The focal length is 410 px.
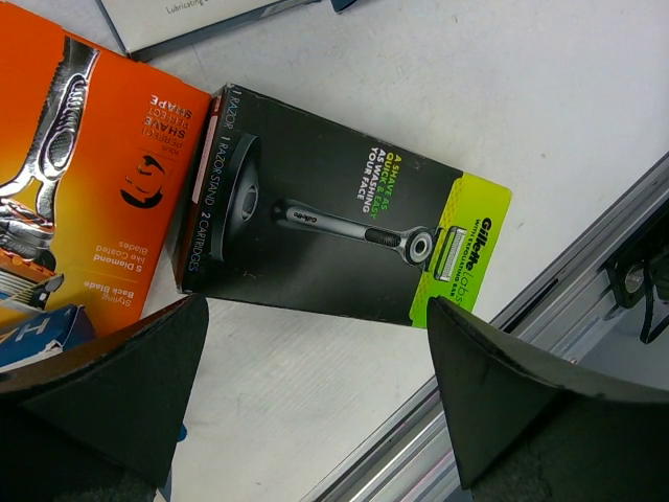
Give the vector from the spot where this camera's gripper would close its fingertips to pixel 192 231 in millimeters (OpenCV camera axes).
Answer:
(-58, -28, 35)

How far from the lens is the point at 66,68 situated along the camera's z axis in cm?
17.4

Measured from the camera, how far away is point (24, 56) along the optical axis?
0.167 m

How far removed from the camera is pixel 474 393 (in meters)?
0.102

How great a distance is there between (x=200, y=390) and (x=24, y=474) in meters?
0.209

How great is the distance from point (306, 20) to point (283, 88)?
0.040 meters

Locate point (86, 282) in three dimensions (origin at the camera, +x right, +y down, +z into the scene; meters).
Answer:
(-0.119, 0.013, 0.198)

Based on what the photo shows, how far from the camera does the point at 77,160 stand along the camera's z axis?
184 mm

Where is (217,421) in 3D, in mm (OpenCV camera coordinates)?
(-76, 111, 273)

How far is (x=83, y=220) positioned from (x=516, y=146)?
0.972 feet

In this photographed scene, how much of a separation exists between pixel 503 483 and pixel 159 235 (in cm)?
18.1

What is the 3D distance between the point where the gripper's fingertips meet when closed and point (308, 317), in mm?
134

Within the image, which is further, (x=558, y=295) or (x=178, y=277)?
(x=558, y=295)

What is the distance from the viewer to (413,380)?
33.4 cm

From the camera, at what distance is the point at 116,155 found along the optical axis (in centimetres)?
18.9

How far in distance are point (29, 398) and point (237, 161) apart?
0.450 ft

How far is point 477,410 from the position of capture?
0.101m

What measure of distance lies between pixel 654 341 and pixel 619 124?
266mm

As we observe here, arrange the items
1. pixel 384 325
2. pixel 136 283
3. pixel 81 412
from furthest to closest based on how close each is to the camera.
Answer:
pixel 384 325
pixel 136 283
pixel 81 412

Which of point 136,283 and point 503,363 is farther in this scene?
point 136,283

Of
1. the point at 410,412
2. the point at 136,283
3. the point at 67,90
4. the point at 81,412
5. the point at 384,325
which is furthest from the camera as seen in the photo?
the point at 410,412

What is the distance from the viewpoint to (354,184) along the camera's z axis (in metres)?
0.209

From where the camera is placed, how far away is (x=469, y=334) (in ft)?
0.348

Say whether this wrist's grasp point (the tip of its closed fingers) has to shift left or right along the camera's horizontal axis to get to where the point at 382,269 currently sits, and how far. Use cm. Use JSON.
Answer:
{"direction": "right", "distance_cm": 3.3}

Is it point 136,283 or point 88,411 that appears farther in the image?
point 136,283

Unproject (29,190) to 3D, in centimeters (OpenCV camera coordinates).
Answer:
(-13.4, -2.9, 18.0)

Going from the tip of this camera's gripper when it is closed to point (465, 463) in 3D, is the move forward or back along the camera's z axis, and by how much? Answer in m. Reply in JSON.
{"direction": "back", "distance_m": 0.041}
